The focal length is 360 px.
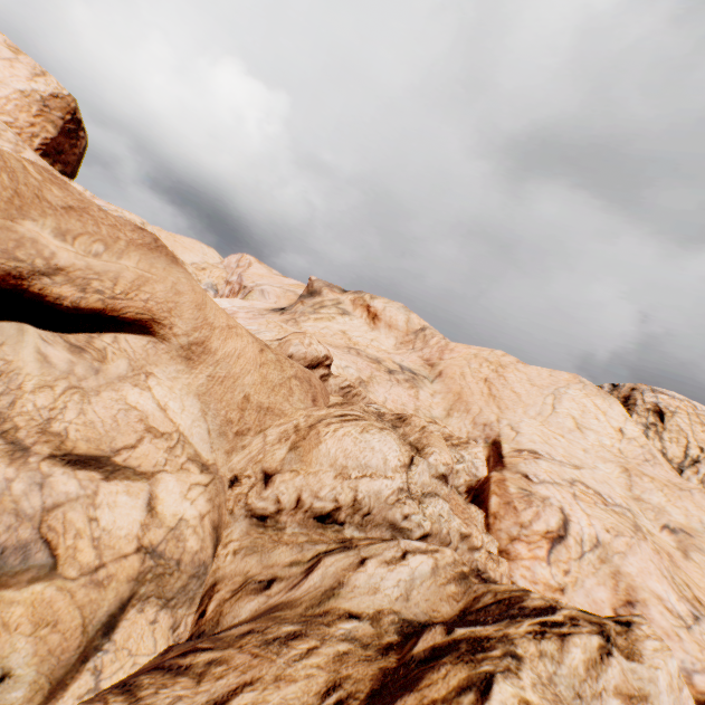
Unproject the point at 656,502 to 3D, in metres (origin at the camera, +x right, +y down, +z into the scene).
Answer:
(12.75, 6.28, 15.01)

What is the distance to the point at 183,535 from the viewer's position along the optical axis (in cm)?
834

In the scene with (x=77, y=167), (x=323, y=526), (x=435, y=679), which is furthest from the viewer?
(x=77, y=167)

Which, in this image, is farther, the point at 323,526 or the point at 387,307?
the point at 387,307

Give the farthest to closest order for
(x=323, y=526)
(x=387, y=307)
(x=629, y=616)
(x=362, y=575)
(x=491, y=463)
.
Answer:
(x=387, y=307), (x=491, y=463), (x=323, y=526), (x=362, y=575), (x=629, y=616)

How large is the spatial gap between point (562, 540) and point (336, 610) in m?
11.1

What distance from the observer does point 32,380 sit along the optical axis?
8.03m

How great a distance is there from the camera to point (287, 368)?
13.1 m

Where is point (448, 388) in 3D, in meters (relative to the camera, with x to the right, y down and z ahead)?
(6.55, 2.44, 24.41)

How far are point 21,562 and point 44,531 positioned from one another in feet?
1.66

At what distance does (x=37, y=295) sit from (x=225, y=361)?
4.66 m

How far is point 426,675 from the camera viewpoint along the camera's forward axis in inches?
150

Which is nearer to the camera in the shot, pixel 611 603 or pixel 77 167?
pixel 611 603

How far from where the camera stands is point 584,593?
12335mm

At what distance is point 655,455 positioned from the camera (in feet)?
60.2

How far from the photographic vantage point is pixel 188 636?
7564 millimetres

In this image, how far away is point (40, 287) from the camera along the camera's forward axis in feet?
27.2

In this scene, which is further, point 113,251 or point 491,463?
point 491,463

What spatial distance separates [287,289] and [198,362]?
33794 millimetres

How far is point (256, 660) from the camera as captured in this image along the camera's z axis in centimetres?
489

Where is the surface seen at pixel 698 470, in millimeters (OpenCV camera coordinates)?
(53296, 18223, 55051)

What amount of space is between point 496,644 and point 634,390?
267 ft

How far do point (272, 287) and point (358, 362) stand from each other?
23.0m
